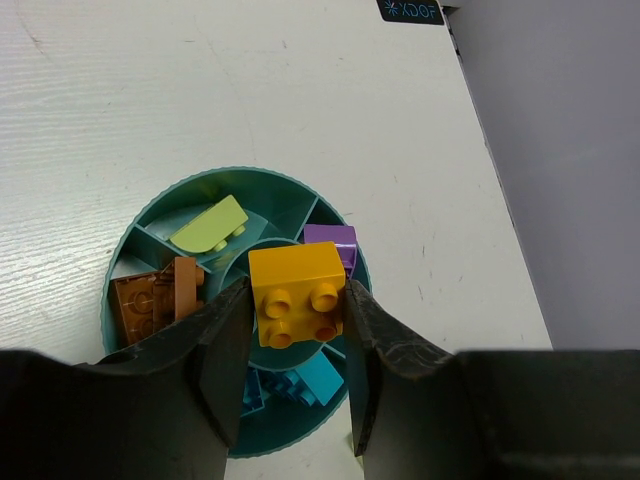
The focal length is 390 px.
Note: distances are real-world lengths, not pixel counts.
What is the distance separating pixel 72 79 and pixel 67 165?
61mm

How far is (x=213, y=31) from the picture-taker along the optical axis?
1.061 ft

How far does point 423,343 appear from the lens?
0.085m

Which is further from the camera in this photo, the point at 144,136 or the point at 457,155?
the point at 457,155

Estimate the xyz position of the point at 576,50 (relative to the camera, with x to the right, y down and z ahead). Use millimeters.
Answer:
(301, -220, 442)

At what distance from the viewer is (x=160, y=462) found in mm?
65

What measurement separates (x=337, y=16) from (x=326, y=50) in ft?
0.156

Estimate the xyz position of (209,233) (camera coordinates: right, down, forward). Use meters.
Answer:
(-0.061, -0.006, 0.231)

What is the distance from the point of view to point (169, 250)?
0.191m

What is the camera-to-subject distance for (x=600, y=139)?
44.5cm

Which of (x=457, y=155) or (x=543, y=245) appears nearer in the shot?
(x=457, y=155)

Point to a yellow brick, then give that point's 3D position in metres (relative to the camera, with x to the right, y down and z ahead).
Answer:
(295, 295), at (-0.006, 0.018, 0.135)

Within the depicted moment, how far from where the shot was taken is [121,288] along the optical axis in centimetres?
21.6

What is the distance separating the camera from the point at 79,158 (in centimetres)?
25.8

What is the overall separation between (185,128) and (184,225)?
0.101 metres

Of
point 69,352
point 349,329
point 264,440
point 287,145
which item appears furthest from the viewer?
point 287,145

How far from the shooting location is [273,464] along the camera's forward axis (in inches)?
11.39

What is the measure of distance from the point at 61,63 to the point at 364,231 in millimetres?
267
